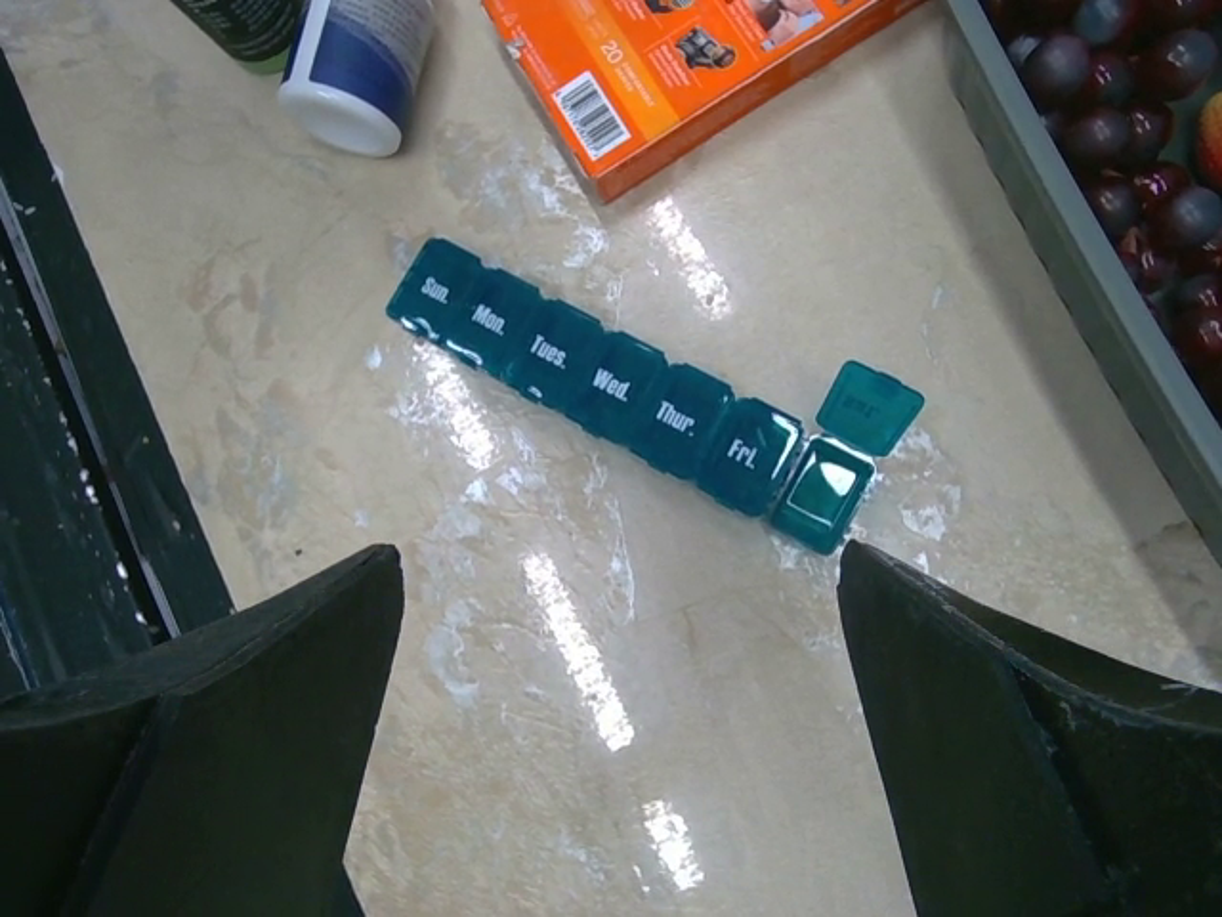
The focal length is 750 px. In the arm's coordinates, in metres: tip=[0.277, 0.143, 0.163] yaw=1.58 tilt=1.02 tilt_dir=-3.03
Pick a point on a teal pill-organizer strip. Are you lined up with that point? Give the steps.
Teal pill-organizer strip: at (676, 415)
Going straight down, the gripper lands at: (683, 567)
Offset right in the image: about 0.000 m
Offset up in the image: about 0.056 m
Image right, in the arm's axes = (cos(yaw), sin(yaw)) = (cos(1.58), sin(1.58)) = (-0.009, 1.000)
Image up, in the arm's axes = (-sin(yaw), cos(yaw)) = (-1.000, -0.009)
Move = offset right * image right + offset up * image up = 0.000 * (-0.009, 1.000) + 0.056 * (-1.000, -0.009) = (-0.056, -0.001) m
Goal = tip + move = (0.277, 0.143) + (-0.056, -0.001) = (0.221, 0.142) m
Length of the move = sqrt((-0.056)^2 + (-0.001)^2) = 0.056 m
Lined up (within 0.02 m)? 0.056 >= 0.02, so no
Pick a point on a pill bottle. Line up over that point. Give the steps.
Pill bottle: at (358, 52)
Going straight down, the gripper lands at: (683, 567)
Offset right in the image: about -0.124 m
Offset up in the image: about 0.202 m
Image right, in the arm's axes = (cos(yaw), sin(yaw)) = (cos(1.58), sin(1.58)) = (-0.009, 1.000)
Image up, in the arm's axes = (-sin(yaw), cos(yaw)) = (-1.000, -0.009)
Move = offset right * image right + offset up * image up = -0.124 * (-0.009, 1.000) + 0.202 * (-1.000, -0.009) = (-0.201, -0.126) m
Goal = tip + move = (0.277, 0.143) + (-0.201, -0.126) = (0.076, 0.017) m
Length of the move = sqrt((-0.201)^2 + (-0.126)^2) = 0.237 m
Lined up before moving (within 0.02 m)? 0.237 >= 0.02, so no
